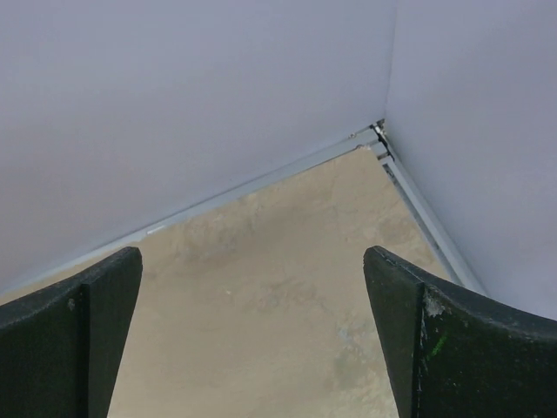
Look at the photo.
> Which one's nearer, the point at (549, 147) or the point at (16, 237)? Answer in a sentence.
That would be the point at (549, 147).
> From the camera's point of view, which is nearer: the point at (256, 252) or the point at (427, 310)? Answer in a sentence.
I'd say the point at (427, 310).
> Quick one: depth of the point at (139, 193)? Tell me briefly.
56.7 centimetres from the camera.
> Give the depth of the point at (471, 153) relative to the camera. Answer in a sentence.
I'd estimate 44.1 centimetres.
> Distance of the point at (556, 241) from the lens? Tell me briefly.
About 36.4 centimetres.
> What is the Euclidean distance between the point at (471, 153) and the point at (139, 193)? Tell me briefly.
~45.3 centimetres
